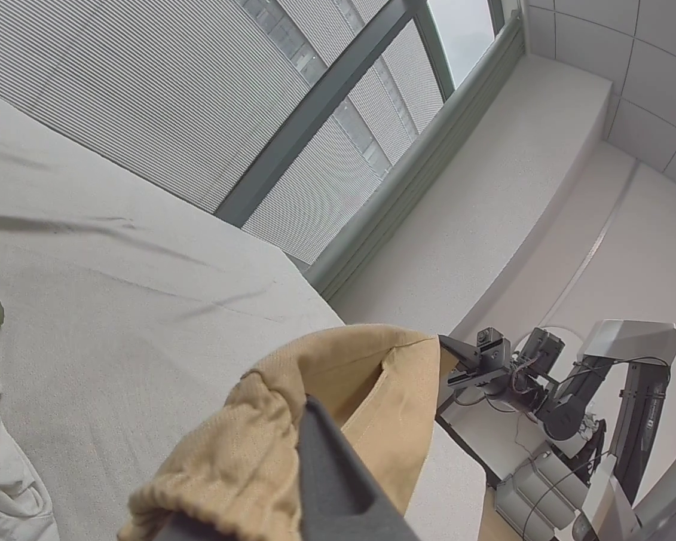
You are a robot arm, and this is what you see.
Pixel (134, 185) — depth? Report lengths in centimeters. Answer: That's 84.4 centimeters.
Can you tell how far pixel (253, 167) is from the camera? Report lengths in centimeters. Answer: It's roughly 145.3 centimeters from the lens.
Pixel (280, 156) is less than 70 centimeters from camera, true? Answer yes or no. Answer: No.
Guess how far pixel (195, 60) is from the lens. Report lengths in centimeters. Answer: About 95.6 centimeters from the camera.
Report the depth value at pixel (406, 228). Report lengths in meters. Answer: I'd estimate 2.290 meters.
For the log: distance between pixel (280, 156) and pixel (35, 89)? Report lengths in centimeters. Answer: Straight line: 107.3 centimeters.
